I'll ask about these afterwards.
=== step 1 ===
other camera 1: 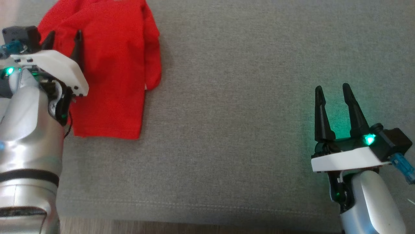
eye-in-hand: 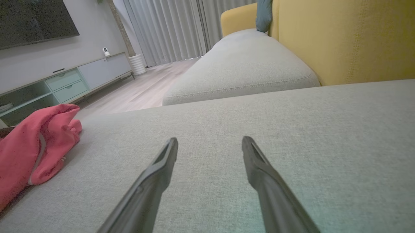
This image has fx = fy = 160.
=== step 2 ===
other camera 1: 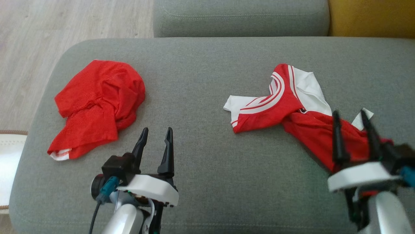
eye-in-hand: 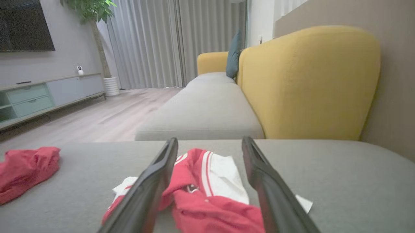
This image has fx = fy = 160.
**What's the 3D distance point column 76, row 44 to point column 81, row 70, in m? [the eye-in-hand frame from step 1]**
approximately 0.69 m

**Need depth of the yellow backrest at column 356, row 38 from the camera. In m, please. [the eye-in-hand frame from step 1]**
approximately 0.35 m

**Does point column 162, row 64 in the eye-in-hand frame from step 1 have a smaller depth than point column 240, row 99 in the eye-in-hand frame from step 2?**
no

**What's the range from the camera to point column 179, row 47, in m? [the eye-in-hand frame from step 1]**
approximately 3.56 m

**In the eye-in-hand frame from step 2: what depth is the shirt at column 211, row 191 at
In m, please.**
approximately 0.27 m

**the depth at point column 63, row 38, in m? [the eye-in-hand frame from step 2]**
approximately 2.44 m

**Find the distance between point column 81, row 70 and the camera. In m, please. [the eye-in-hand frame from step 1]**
approximately 2.02 m

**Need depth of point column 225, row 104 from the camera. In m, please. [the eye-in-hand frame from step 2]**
approximately 0.84 m

